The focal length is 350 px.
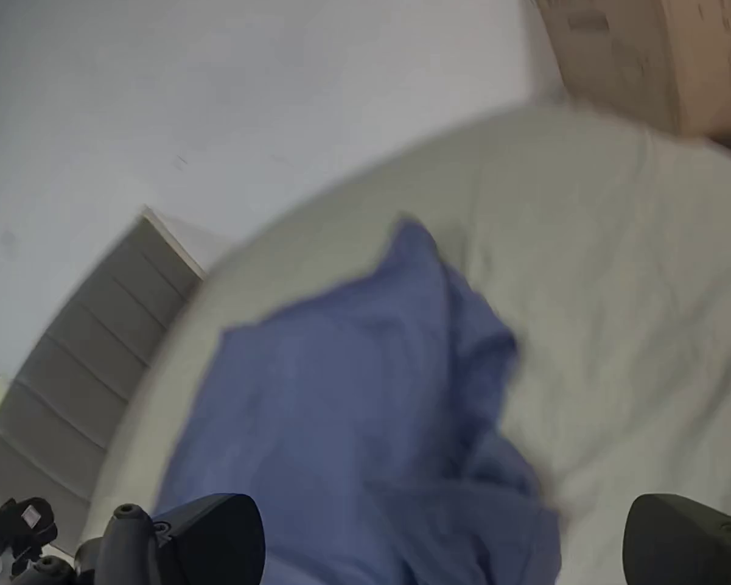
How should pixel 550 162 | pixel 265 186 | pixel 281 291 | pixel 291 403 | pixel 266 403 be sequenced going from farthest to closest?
1. pixel 265 186
2. pixel 281 291
3. pixel 550 162
4. pixel 266 403
5. pixel 291 403

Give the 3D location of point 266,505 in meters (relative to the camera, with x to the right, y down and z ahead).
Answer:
(-0.102, 0.191, 0.276)

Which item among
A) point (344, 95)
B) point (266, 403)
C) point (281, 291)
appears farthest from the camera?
point (344, 95)

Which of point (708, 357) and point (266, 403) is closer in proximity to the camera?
point (708, 357)

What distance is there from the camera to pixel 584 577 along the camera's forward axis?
0.133 m

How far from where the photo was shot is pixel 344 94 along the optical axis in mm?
971

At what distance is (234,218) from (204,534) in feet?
4.395

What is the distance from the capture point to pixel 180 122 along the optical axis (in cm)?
104.0

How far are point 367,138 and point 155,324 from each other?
36.79 inches

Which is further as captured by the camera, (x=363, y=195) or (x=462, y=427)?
(x=363, y=195)

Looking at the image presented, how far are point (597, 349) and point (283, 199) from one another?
1.145 meters

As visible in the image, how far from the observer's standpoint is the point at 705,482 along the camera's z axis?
0.122 m

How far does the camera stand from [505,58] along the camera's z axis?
0.836 metres

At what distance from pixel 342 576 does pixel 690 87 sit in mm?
780

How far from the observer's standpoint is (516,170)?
21.72 inches

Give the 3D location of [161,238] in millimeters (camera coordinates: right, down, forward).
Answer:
(-825, -232, 1258)

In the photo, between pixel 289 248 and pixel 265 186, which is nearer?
pixel 289 248

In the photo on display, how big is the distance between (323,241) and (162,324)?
756 mm

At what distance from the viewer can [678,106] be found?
13.95 inches

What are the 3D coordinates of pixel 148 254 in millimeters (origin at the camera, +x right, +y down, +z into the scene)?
(-827, -163, 1168)

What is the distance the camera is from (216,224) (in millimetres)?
1287

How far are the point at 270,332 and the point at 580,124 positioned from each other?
2.403ft

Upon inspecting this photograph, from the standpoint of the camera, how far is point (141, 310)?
106.3 cm
